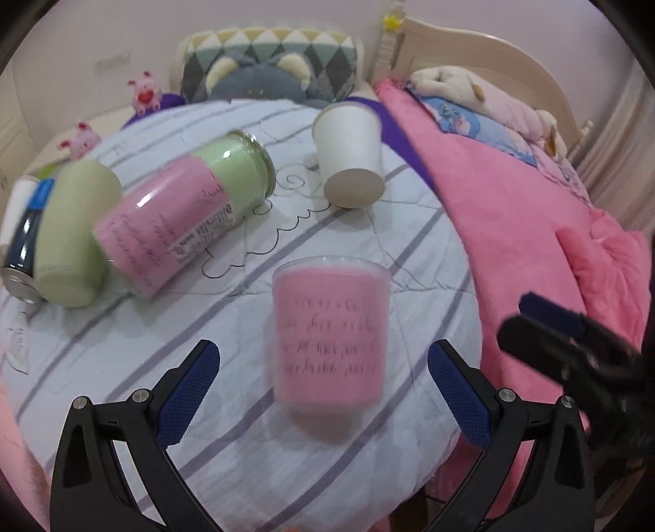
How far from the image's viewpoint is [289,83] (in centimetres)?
64.2

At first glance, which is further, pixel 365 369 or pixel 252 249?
pixel 252 249

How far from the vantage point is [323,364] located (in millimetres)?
99

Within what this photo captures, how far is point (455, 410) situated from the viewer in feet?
0.25

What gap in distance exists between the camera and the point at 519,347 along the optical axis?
7.6 cm

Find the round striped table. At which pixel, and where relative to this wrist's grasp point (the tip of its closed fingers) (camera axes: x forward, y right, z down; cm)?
(229, 458), offset (-2.5, -5.2, 7.4)

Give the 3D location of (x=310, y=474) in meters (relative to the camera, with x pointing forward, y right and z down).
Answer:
(0.107, -0.006, 0.117)

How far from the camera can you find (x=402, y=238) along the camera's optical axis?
0.683 feet

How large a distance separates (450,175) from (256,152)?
1.875ft

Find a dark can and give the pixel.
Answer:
[23,250]

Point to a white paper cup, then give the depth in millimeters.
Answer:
(350, 158), 181 millimeters

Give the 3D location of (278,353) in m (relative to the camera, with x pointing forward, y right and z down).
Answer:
(0.110, -0.020, 0.039)

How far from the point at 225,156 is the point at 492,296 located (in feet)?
1.56

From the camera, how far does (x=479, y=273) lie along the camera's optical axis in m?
0.42

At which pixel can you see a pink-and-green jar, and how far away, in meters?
(184, 215), 0.133 meters

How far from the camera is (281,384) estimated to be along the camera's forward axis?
105 millimetres

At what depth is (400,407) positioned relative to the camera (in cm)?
13.4

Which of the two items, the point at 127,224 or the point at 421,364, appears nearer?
the point at 127,224

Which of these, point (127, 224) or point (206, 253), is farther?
point (206, 253)

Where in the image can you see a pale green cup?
(76,233)

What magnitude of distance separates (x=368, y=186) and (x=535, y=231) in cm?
65.1

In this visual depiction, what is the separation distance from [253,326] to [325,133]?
170 mm
